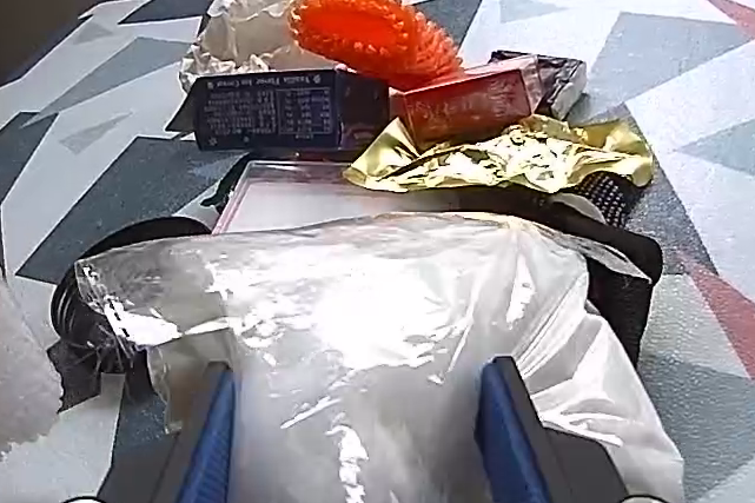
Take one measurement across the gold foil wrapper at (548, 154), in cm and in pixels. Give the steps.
Physical span ≈ 12.4 cm
Edge pixels: (366, 151), (652, 157)
Apparent span = √((652 - 366)² + (157 - 151)²) = 286 px
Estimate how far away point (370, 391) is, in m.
0.12
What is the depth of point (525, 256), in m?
0.15
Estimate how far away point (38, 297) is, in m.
0.39
